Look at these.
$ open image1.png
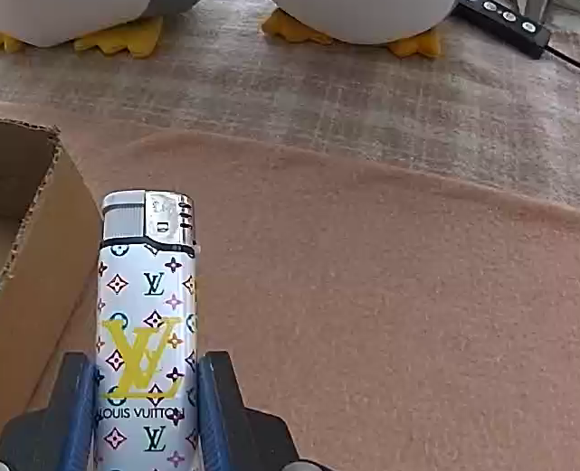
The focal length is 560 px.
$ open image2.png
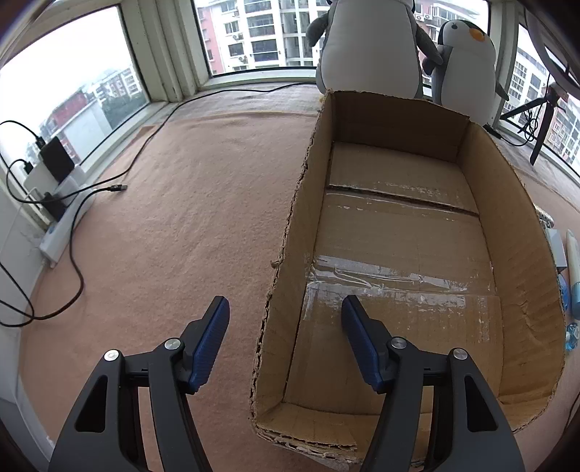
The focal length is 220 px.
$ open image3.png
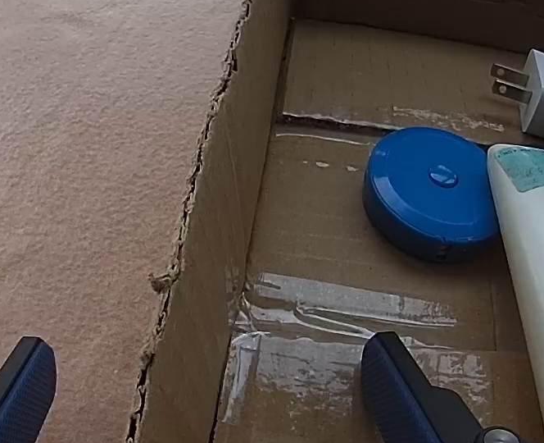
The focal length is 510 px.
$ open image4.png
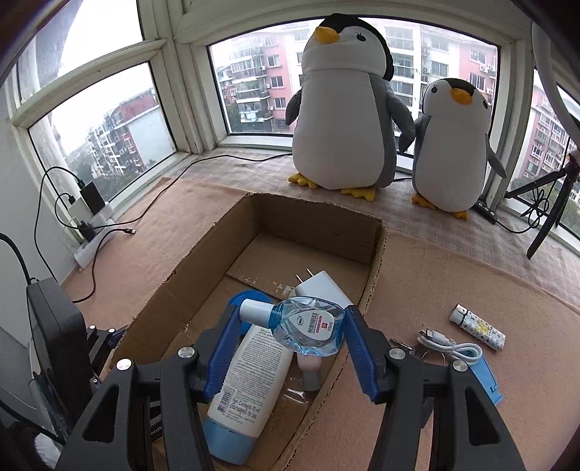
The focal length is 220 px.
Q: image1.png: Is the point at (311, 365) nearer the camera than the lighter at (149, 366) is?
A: No.
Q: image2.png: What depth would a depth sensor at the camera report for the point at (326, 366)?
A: 0.106 meters.
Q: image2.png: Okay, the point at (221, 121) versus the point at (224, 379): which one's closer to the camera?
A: The point at (224, 379).
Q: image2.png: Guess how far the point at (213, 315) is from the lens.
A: 0.095 meters.
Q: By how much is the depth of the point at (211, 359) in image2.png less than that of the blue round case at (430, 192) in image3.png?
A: 0.066 meters.
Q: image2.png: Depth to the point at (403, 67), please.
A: 0.219 meters.
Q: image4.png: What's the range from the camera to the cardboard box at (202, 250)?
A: 0.220 meters.
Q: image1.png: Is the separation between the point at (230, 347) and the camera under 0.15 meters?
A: No.
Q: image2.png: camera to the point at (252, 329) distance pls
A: 0.130 meters.
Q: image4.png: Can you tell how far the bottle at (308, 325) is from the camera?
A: 0.104 meters.
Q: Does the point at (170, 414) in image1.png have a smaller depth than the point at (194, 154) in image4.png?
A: Yes.
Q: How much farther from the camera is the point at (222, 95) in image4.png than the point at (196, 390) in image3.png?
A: 0.383 meters.
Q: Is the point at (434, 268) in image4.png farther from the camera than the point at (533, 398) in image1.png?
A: Yes.
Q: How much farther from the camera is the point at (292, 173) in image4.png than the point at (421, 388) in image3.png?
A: 0.318 meters.
